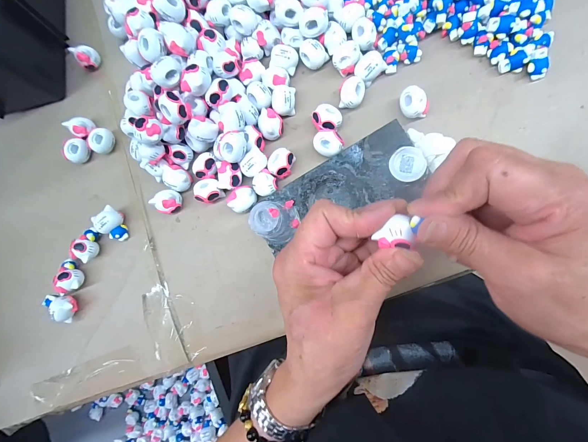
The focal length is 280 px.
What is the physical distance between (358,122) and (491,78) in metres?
0.118

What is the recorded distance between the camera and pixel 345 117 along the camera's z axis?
0.269m

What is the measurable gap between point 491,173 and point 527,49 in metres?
0.190

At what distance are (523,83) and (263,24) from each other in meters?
0.235

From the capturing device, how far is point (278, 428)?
7.35 inches

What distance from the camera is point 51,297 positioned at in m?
0.291

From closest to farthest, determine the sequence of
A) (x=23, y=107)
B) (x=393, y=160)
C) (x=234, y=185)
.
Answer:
(x=393, y=160) < (x=234, y=185) < (x=23, y=107)

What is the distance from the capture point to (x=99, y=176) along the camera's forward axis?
318mm

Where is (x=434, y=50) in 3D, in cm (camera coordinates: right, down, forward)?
(12.6, -15.3, 25.4)

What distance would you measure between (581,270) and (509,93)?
190mm

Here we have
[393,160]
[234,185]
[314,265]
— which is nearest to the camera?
[314,265]

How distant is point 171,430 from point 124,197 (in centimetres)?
44.7

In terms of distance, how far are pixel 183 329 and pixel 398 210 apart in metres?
0.232

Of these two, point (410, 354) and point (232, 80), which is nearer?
point (410, 354)

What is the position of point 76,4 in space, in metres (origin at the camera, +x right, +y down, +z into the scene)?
(-0.267, -0.266, 0.362)

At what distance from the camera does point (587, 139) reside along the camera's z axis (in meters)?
0.223

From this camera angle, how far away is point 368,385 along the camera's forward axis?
0.208 m

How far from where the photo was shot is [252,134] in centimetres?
26.2

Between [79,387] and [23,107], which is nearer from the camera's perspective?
[79,387]

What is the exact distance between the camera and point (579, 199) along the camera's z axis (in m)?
0.114

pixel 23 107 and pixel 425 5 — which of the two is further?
pixel 23 107

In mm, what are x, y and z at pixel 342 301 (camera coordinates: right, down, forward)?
(27, 44, 157)

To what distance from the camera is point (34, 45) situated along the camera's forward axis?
314 mm
